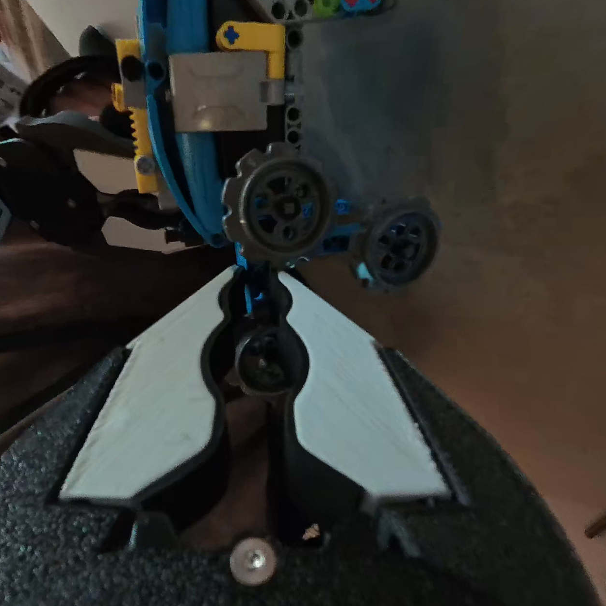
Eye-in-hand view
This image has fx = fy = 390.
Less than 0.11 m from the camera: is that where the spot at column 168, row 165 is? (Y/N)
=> N.
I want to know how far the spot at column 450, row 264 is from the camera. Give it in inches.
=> It's about 8.6 in away.
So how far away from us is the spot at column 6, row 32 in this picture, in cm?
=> That's 230.2 cm.
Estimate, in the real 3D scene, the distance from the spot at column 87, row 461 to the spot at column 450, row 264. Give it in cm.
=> ~19.9 cm
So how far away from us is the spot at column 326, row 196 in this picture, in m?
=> About 0.127 m from the camera.
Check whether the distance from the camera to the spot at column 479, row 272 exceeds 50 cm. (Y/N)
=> N.
